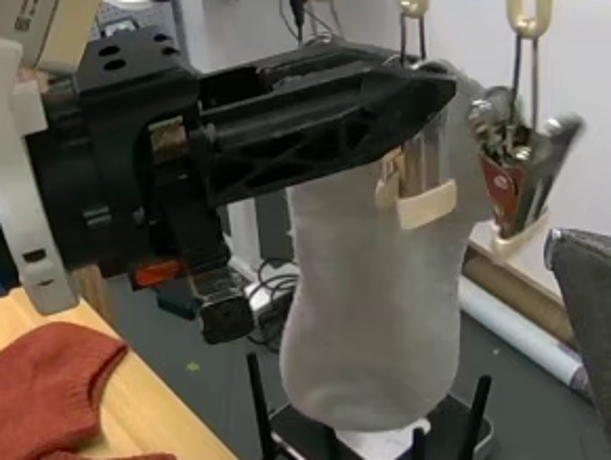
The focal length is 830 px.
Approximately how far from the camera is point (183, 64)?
205 millimetres

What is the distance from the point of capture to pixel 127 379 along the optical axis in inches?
17.51

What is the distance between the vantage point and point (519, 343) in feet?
4.267

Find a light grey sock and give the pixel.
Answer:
[372,286]

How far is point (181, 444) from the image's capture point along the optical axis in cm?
41.0

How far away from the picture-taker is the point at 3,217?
0.613ft

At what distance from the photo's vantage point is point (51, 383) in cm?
43.6

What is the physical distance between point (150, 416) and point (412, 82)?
269 mm

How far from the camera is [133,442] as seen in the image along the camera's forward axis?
1.347 feet

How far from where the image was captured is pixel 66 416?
0.417 meters

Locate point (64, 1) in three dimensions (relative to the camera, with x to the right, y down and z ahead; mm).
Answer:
(-51, -49, 166)

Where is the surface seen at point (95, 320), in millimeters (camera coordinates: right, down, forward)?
(-126, 54, 481)
